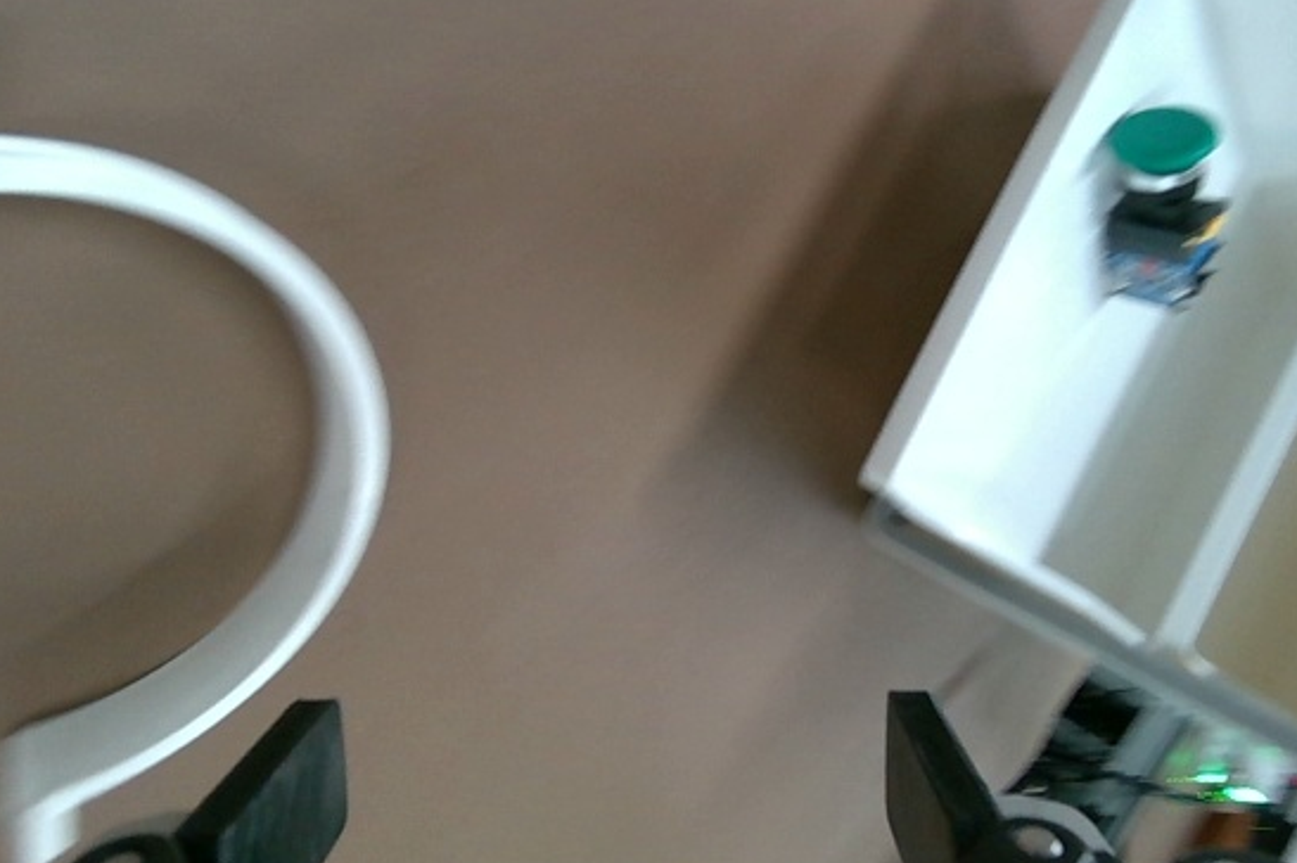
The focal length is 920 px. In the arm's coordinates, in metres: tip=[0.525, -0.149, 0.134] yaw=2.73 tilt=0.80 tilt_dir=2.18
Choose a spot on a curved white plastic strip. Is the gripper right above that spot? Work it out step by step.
Curved white plastic strip: pixel (84, 750)
Spot straight below the gripper: (322, 432)
Offset right in the image: about -0.077 m
Offset up in the image: about -0.061 m
Image right, in the arm's axes = (cos(yaw), sin(yaw)) = (cos(2.73), sin(2.73)) = (-0.916, 0.400)
Image up, in the arm's axes = (-sin(yaw), cos(yaw)) = (-0.400, -0.916)
Move = offset right * image right + offset up * image up = -0.077 * (-0.916, 0.400) + (-0.061) * (-0.400, -0.916) = (0.095, 0.025) m
Goal = tip + move = (0.525, -0.149) + (0.095, 0.025) = (0.620, -0.124) m
Distance to move = sqrt(0.095^2 + 0.025^2) = 0.098 m
Lined up (within 0.02 m)? 0.098 >= 0.02, so no
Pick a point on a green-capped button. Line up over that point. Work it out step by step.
Green-capped button: pixel (1158, 143)
Spot straight below the gripper: (322, 432)
Offset right in the image: about 0.286 m
Offset up in the image: about 0.047 m
Image right, in the arm's axes = (cos(yaw), sin(yaw)) = (cos(2.73), sin(2.73)) = (-0.916, 0.400)
Image up, in the arm's axes = (-sin(yaw), cos(yaw)) = (-0.400, -0.916)
Move = offset right * image right + offset up * image up = 0.286 * (-0.916, 0.400) + 0.047 * (-0.400, -0.916) = (-0.281, 0.071) m
Goal = tip + move = (0.525, -0.149) + (-0.281, 0.071) = (0.244, -0.078) m
Distance to move = sqrt((-0.281)^2 + 0.071^2) = 0.290 m
Already lined up (within 0.02 m)? 0.290 >= 0.02, so no
